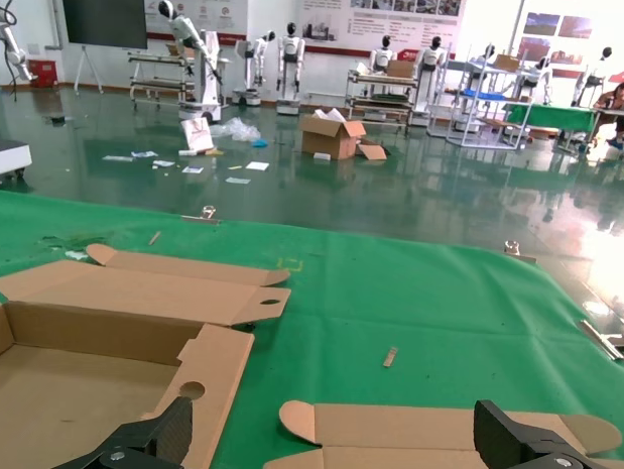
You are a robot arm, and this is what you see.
How much farther from the camera is the point at (262,335) than the point at (35,457) (cm)? Round it. by 16cm
Depth of the point at (292,67) from the viewer (cm)? Round it. Roughly 600cm.
What's the range from the camera to the point at (365,180) (cm)? Round it. Approximately 378cm.
nearer the camera? the point at (535,231) or the point at (70,229) Closer: the point at (70,229)
Can you tell how far the point at (129,229) is from the camera (cm)? Round it. Depth: 69cm.
